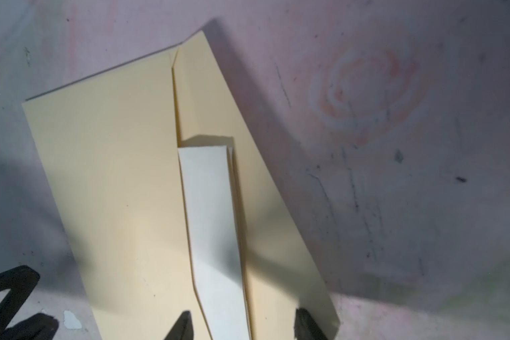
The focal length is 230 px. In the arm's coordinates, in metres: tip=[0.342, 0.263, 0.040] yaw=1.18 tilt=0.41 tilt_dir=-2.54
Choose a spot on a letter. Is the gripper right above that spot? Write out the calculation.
Letter: pixel (213, 226)
Spot straight below the gripper: (253, 289)
Error right in the picture ≈ -0.020 m
Error up in the picture ≈ 0.030 m
Picture right, in the arm's axes = (cos(yaw), sin(yaw)) = (cos(1.18), sin(1.18)) = (0.381, 0.925)
Picture up, in the arm's axes = (-sin(yaw), cos(yaw)) = (-0.925, 0.381)
Move = error right × picture right + error up × picture up = -0.020 × (0.381, 0.925) + 0.030 × (-0.925, 0.381) = (-0.035, -0.007) m
New position = tip + move = (0.342, 0.263) + (-0.035, -0.007) = (0.307, 0.256) m
Length of the move = √((-0.035)² + (-0.007)²) = 0.036 m
Lined up (within 0.02 m)? 0.036 ≥ 0.02, so no
